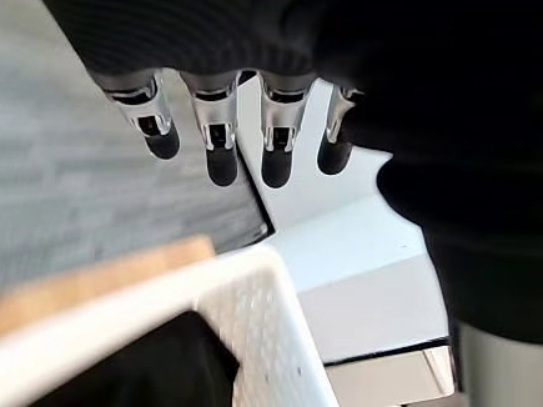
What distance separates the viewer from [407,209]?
0.067 meters

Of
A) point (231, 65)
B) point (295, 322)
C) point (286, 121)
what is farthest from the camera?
point (295, 322)

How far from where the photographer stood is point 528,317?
62mm

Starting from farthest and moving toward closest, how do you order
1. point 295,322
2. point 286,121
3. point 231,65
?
1. point 295,322
2. point 286,121
3. point 231,65

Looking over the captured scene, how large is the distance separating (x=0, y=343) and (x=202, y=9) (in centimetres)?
25.9

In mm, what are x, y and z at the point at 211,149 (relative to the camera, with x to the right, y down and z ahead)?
(-27, -24, 175)

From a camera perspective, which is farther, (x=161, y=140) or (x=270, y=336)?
(x=270, y=336)

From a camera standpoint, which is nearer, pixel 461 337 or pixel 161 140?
pixel 461 337

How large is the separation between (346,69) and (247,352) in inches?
12.58

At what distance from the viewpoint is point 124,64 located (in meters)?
0.085

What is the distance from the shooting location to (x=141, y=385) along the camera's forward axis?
0.816 ft

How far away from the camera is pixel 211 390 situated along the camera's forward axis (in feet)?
0.956

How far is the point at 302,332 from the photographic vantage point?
32.6 cm

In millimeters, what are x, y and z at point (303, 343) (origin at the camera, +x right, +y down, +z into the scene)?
(28, 120, 325)

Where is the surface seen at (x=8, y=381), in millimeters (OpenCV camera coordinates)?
(-133, 90, 190)

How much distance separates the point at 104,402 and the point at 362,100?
0.244 metres

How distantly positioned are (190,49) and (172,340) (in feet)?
0.818

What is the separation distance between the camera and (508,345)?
0.212ft

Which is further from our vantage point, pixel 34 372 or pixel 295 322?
pixel 295 322

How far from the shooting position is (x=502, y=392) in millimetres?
68

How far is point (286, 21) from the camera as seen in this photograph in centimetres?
6.3

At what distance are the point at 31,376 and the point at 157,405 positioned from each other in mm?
85

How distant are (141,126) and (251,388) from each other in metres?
0.275
